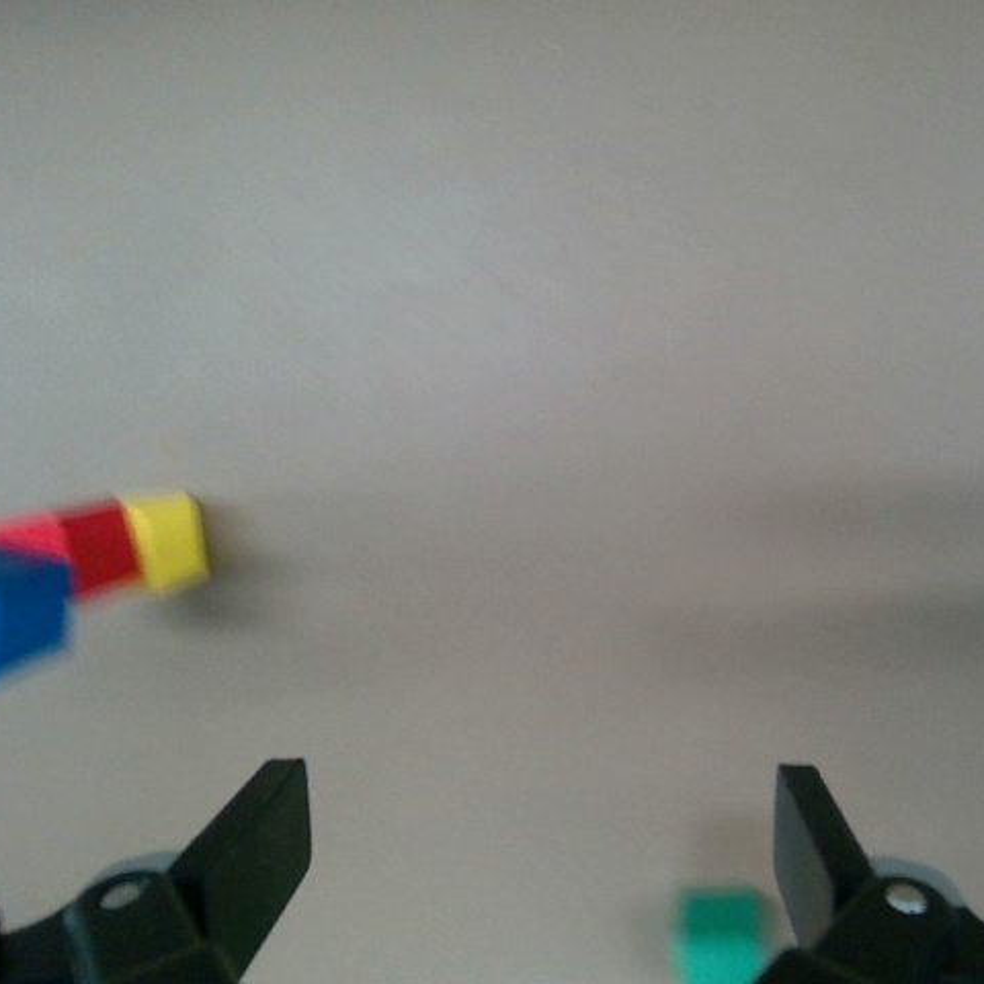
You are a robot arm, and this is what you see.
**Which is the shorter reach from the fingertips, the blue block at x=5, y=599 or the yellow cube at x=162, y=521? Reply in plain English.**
The blue block, it's closer.

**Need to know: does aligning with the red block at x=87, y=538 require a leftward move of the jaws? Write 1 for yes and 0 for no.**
1

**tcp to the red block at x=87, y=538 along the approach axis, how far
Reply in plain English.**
26.5 cm along the approach axis.

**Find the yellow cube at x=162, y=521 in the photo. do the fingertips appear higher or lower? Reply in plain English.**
In the photo, the fingertips appear lower than the yellow cube at x=162, y=521.

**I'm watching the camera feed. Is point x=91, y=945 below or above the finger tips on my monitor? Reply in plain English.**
Point x=91, y=945 appears below the finger tips in the frame.

